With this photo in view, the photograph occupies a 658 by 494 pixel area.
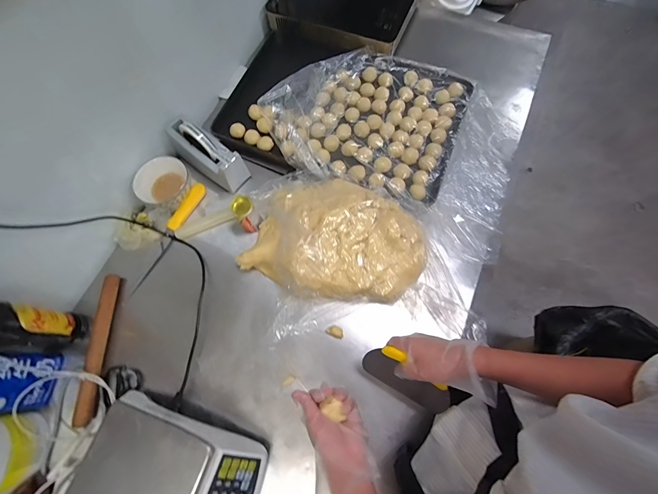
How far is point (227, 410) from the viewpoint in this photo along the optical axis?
2.181ft

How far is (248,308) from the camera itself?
71.7 cm

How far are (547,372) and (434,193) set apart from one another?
443 mm

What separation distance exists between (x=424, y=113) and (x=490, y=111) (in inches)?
7.60

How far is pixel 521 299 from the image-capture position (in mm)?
1497

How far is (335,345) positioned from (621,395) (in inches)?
17.85

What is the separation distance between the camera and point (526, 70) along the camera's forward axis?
0.937 m

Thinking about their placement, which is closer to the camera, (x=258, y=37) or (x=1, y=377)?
(x=1, y=377)

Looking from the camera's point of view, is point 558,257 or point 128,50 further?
point 558,257

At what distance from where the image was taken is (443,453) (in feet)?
1.461

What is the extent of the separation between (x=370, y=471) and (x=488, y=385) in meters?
0.207

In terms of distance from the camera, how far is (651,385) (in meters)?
0.334

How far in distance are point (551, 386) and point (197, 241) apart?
745 mm

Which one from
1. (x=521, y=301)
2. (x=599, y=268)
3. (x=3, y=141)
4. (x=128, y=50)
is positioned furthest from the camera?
(x=599, y=268)

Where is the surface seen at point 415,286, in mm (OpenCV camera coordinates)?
(197, 90, 708)

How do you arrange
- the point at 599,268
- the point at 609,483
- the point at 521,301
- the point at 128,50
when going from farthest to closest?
1. the point at 599,268
2. the point at 521,301
3. the point at 128,50
4. the point at 609,483

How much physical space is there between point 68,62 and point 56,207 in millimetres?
285

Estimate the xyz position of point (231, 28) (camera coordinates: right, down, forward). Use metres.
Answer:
(-0.275, -0.618, 0.895)

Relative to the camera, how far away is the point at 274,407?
64.4cm

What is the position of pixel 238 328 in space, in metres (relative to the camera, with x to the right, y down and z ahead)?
(-0.201, 0.182, 0.708)

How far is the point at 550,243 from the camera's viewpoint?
156.0 centimetres

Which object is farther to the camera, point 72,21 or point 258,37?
point 258,37

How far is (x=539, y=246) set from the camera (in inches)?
60.24
